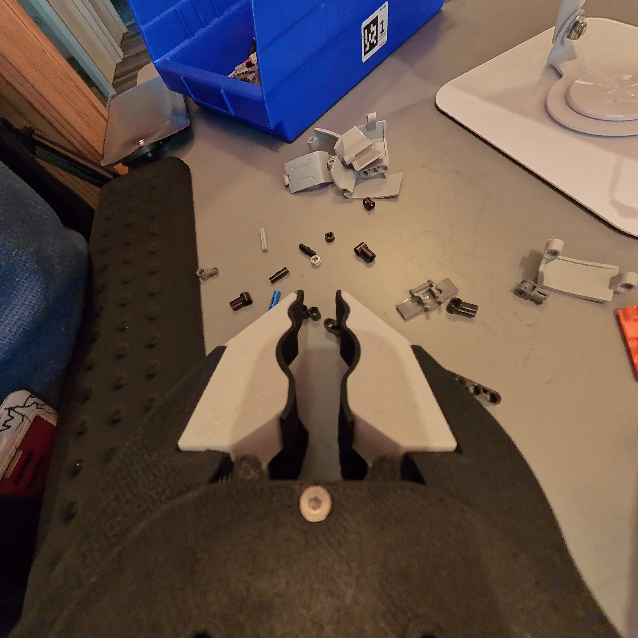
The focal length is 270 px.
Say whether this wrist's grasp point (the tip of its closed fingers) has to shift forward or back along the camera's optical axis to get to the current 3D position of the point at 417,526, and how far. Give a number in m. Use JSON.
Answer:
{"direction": "back", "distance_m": 0.106}

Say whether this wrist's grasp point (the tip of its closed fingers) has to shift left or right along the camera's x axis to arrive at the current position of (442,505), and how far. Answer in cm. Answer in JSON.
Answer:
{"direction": "right", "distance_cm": 2.2}

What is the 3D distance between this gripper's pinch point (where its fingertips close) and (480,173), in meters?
0.165

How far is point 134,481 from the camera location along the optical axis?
0.183ft

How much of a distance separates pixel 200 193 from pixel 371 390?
0.923 ft

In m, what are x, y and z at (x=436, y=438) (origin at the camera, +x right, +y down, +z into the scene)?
(0.029, 0.029, 0.065)

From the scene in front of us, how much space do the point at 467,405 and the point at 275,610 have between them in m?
0.061

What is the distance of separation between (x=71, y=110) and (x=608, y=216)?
0.719 meters

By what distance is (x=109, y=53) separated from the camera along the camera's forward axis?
3.395 metres

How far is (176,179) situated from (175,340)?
7.26 inches

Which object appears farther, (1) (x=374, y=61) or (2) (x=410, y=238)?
(1) (x=374, y=61)

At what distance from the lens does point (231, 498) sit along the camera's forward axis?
50 mm

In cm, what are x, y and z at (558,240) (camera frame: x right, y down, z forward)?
(13.0, -4.3, 14.5)

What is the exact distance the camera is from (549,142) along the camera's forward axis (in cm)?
19.9

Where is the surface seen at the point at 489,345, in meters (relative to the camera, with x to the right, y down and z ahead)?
(0.098, 0.015, 0.153)

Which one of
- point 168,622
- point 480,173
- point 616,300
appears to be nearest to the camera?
point 168,622

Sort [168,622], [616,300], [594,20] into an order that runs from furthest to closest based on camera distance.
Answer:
[594,20] → [616,300] → [168,622]

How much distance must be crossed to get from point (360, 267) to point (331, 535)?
16.9 centimetres

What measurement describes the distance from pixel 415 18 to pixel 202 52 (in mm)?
251

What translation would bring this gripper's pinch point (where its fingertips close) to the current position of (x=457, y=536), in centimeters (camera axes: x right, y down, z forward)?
(2.3, 5.2, -10.7)

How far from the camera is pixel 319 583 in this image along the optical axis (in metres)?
0.041

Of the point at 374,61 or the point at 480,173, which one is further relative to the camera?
the point at 374,61

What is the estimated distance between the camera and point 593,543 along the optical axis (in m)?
0.111

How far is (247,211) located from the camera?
247 millimetres

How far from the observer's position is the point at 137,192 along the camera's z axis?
0.263m

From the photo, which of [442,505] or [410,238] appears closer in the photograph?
[442,505]

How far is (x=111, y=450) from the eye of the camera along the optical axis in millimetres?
154
